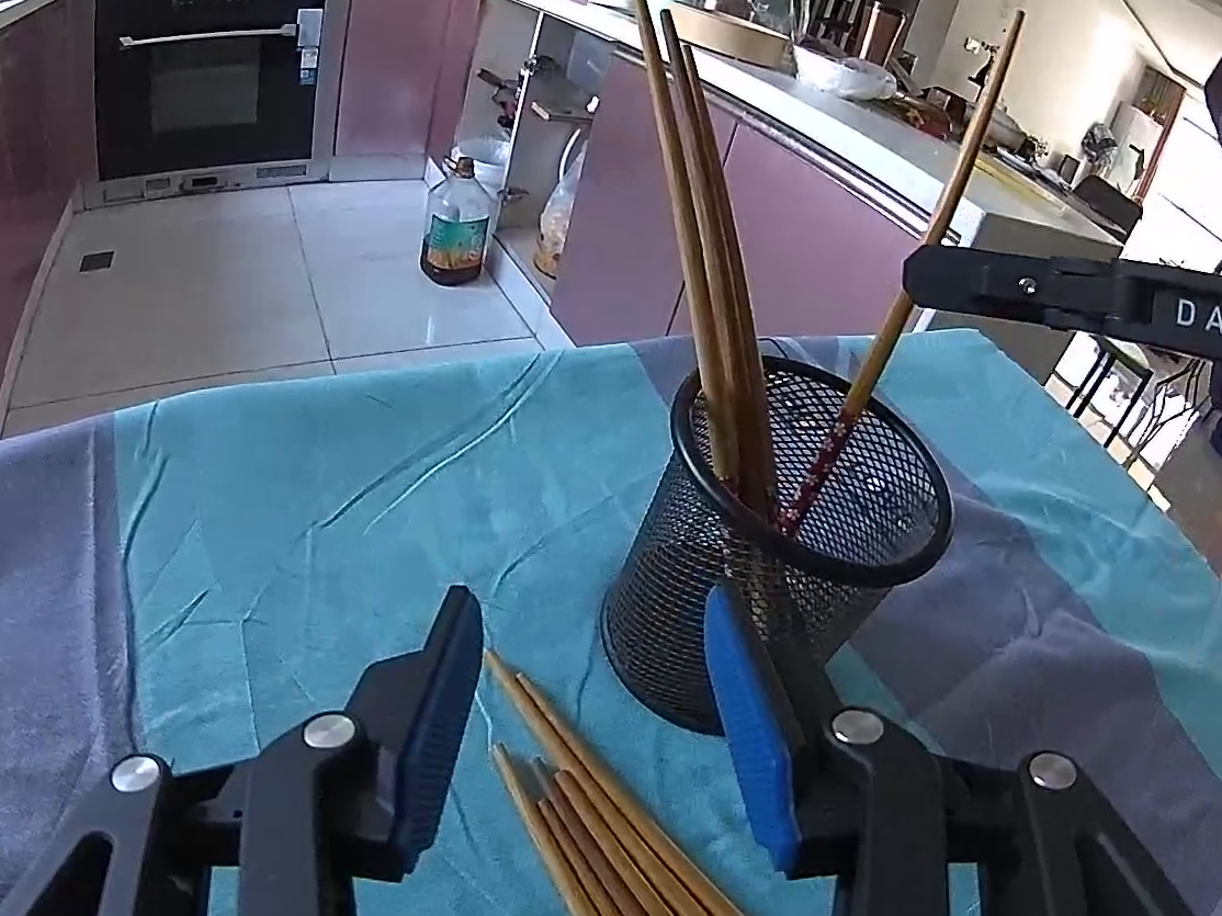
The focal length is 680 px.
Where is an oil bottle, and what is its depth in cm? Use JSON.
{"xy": [456, 227], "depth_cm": 171.1}
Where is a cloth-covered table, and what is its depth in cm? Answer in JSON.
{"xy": [37, 600], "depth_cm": 17.5}
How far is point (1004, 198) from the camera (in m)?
0.75
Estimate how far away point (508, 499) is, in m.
0.28
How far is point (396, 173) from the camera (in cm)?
228.0
